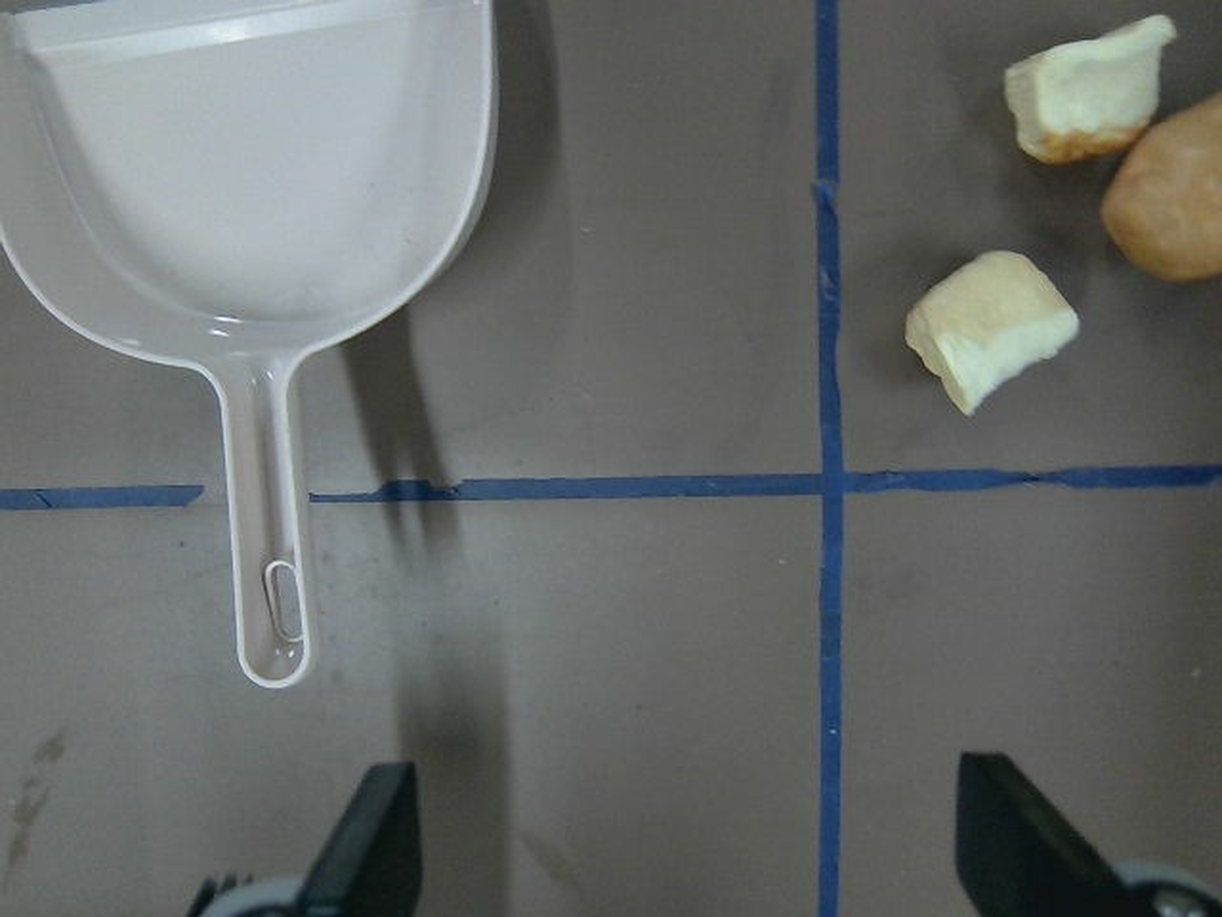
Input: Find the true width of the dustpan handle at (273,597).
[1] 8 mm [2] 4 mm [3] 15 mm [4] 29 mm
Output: 4
